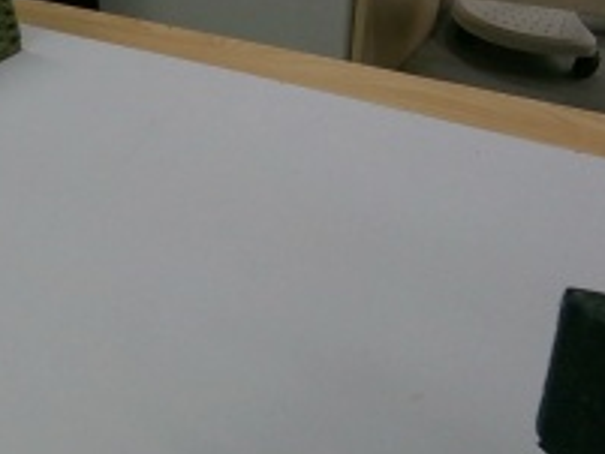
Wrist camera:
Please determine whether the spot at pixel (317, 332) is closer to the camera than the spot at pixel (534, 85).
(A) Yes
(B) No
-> A
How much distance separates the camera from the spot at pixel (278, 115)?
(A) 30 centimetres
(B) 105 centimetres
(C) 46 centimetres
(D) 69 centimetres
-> C
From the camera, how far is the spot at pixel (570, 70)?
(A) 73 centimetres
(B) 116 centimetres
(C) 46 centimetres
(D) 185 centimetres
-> D
